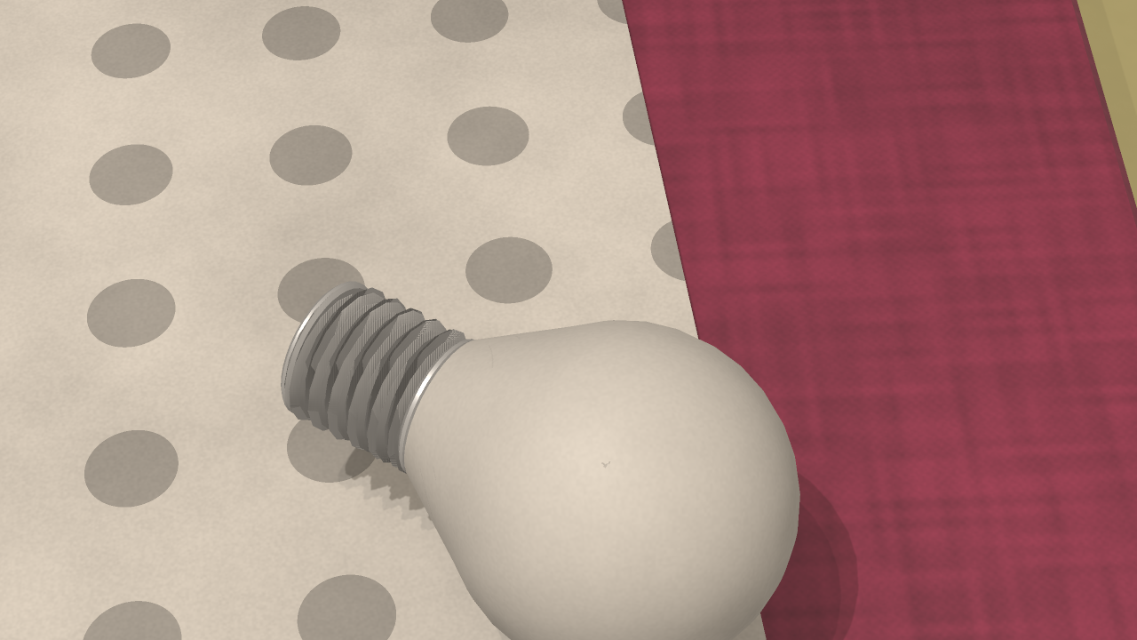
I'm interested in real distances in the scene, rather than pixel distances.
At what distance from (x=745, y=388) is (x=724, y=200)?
0.099 meters

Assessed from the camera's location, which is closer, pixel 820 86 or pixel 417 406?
pixel 417 406

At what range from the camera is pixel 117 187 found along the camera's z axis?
40.8 centimetres

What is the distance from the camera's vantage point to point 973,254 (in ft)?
1.299

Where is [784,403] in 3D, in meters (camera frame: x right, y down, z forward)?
(0.040, 0.015, 0.374)

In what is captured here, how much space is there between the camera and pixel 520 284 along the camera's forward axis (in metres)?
0.390

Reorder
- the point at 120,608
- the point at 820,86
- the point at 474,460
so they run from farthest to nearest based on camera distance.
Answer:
the point at 820,86 → the point at 120,608 → the point at 474,460

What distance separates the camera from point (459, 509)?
0.311m

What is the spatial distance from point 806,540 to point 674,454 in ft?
0.214

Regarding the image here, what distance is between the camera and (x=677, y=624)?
303 mm

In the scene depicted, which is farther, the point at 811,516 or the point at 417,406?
the point at 811,516

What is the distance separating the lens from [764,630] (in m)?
0.344

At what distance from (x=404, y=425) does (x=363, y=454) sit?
0.042m

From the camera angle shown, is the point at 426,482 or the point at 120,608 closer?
the point at 426,482

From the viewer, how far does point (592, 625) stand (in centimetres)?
30.2

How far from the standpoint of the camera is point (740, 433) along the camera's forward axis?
0.305 m

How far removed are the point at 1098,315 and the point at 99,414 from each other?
18.9cm

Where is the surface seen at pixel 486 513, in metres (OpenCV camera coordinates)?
(-0.012, 0.029, 0.305)

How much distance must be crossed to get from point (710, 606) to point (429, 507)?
49 mm

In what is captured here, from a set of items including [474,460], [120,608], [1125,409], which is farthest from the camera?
[1125,409]

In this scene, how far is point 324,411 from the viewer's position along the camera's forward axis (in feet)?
1.110

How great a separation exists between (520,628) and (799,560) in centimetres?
6.4

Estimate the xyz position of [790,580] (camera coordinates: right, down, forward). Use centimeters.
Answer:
(3.8, 4.5, 35.0)
